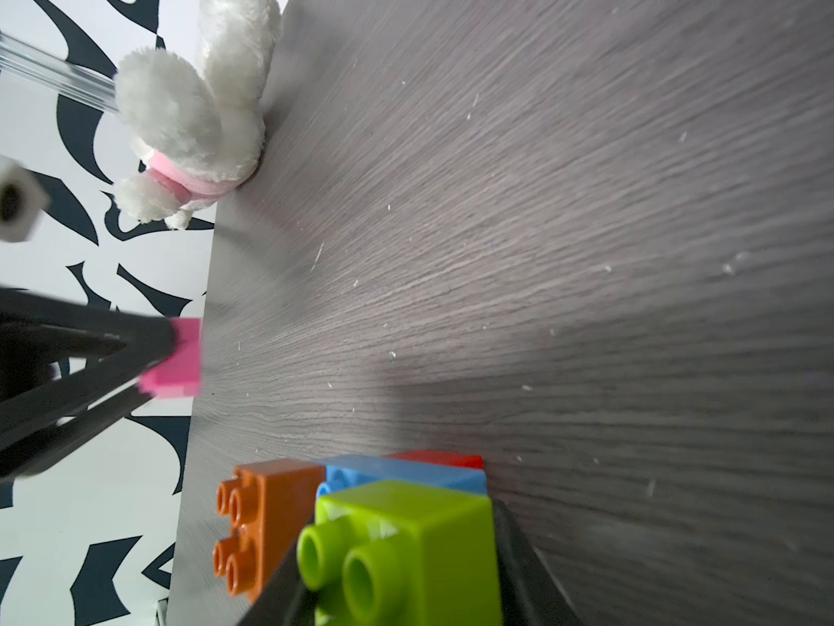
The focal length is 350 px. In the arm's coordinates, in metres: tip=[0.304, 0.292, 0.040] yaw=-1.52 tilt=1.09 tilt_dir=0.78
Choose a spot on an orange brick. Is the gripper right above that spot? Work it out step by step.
Orange brick: at (266, 520)
Going straight down, the gripper lands at: (486, 503)
Offset right in the picture ≈ -0.023 m
Offset up in the picture ≈ -0.001 m
Picture right, in the arm's axes = (cos(yaw), sin(yaw)) = (cos(-1.52), sin(-1.52)) = (0.051, -0.999)
Picture up, in the arm's axes = (-sin(yaw), cos(yaw)) = (0.999, 0.051)
Move = offset right × picture right + offset up × picture up = -0.023 × (0.051, -0.999) + (-0.001) × (0.999, 0.051) = (-0.002, 0.023) m
New position = tip + move = (0.304, 0.292) + (-0.002, 0.023) = (0.302, 0.315) m
Distance to move = √((-0.002)² + 0.023²) = 0.023 m
Lined up (within 0.02 m)? 0.023 ≥ 0.02, so no
